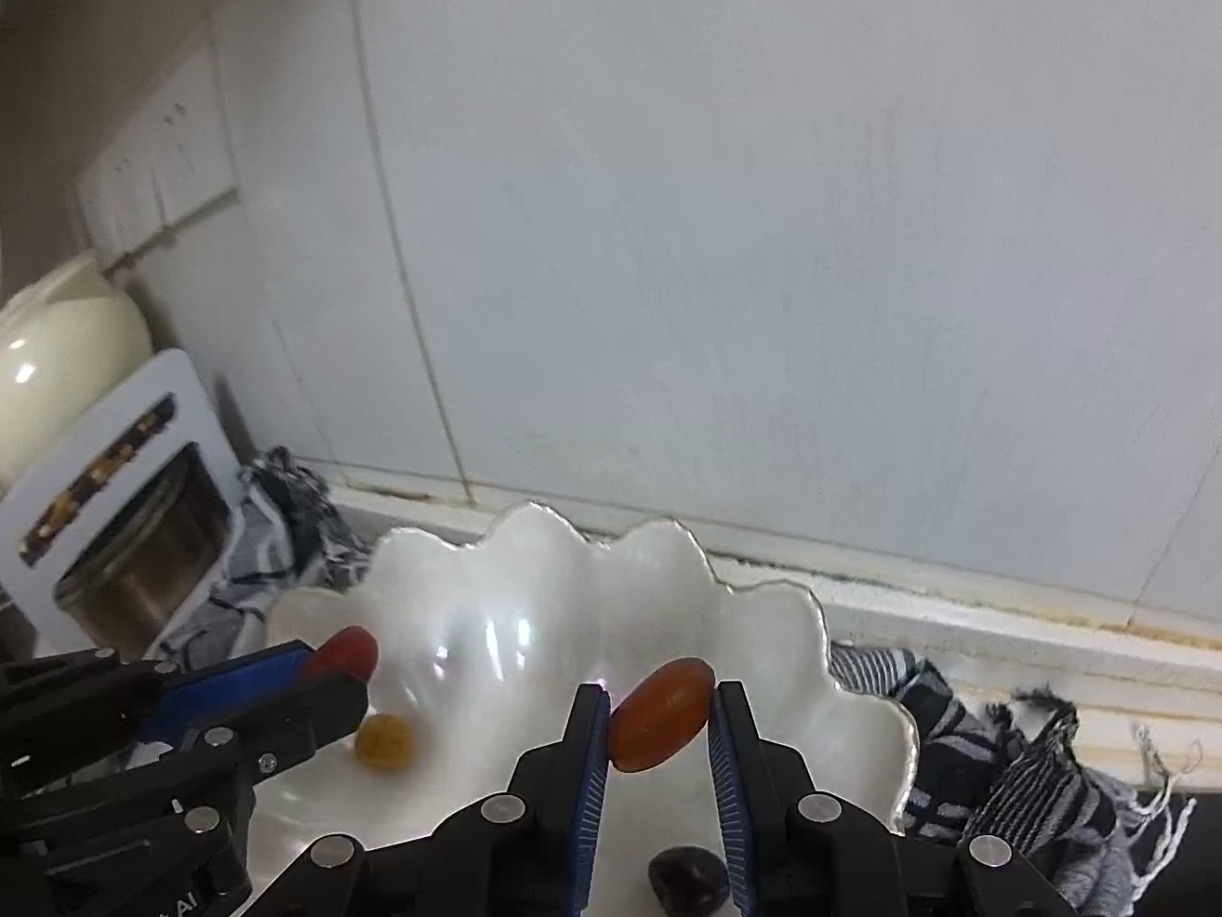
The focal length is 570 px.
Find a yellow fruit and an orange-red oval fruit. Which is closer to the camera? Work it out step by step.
Yellow fruit: pixel (386, 740), depth ~ 21.5 cm
Orange-red oval fruit: pixel (660, 712), depth ~ 11.6 cm
Depths: 11.6 < 21.5
Answer: orange-red oval fruit
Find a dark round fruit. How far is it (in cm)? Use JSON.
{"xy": [688, 883], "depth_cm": 16.9}
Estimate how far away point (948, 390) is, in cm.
17.2
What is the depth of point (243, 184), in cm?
18.6
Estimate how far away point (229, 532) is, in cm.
29.4
